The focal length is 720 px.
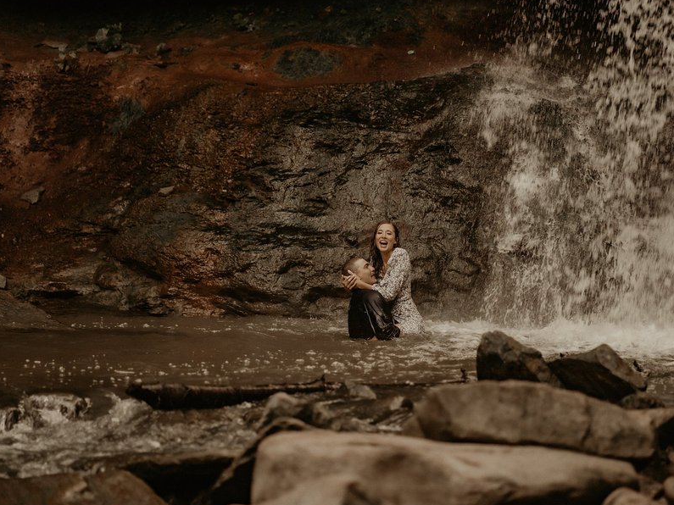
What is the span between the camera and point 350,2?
48.1 feet

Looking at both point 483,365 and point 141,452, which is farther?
point 483,365

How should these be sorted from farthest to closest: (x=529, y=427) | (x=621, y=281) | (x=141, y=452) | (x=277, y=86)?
1. (x=277, y=86)
2. (x=621, y=281)
3. (x=141, y=452)
4. (x=529, y=427)

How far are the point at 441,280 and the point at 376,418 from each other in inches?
215

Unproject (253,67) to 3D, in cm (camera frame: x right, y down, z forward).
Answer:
(-148, -328, 1272)

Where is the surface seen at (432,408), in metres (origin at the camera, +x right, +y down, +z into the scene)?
(0.46, 0.74, 3.39)

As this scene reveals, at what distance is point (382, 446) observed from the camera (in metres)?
3.03

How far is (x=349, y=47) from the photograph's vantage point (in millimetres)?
13224

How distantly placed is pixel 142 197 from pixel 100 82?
3.21m

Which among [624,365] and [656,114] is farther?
[656,114]

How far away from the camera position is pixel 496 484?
9.30 ft

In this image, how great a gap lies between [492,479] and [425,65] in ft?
35.8

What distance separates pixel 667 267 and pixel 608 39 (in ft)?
20.8

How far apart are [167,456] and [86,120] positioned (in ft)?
31.6

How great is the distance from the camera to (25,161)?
1192cm

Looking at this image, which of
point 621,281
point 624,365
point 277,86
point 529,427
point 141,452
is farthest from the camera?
point 277,86

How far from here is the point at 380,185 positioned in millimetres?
10271

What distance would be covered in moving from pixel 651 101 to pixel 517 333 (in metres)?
4.99

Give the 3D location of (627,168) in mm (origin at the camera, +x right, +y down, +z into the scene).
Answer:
(4163, -1207, 10064)

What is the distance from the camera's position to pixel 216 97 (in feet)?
37.0

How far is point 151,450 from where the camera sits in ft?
13.2

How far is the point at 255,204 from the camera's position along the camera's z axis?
33.4 feet

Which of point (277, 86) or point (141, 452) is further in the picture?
point (277, 86)
